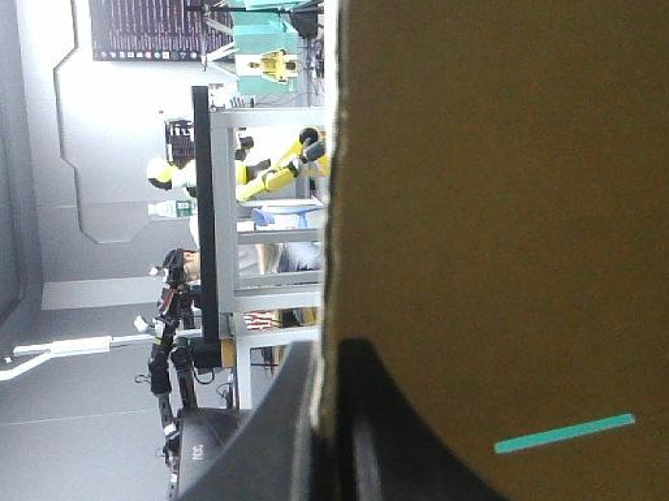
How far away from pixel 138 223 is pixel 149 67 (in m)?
1.101

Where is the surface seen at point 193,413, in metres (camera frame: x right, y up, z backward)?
(-0.408, -0.469, -1.888)

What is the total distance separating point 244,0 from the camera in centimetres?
271.5

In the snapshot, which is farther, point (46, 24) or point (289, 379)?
point (46, 24)

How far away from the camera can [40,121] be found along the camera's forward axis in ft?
14.135

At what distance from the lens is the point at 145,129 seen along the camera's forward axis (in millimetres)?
4361

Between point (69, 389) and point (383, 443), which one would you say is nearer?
point (383, 443)

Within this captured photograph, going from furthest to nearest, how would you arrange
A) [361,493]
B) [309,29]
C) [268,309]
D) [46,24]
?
[46,24]
[309,29]
[268,309]
[361,493]

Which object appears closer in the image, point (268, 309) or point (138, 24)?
point (268, 309)

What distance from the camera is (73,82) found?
13.868ft

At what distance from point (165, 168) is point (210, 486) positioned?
2932mm

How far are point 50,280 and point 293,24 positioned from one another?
9.737 feet

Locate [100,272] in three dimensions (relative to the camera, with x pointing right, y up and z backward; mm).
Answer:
(-1709, -160, -4721)

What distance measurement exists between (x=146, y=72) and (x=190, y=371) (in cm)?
293.1

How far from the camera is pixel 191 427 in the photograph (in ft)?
6.073

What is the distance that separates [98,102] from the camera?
4.279 metres

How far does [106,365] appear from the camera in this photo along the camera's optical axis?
3.991m

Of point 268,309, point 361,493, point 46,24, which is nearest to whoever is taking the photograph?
point 361,493

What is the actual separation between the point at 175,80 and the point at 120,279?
151.8 cm

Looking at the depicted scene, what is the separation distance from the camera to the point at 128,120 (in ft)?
14.213

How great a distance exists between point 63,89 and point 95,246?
3.686 feet

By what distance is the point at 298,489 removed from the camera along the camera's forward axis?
73mm

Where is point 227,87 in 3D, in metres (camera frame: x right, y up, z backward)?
(-0.526, 0.799, -3.115)
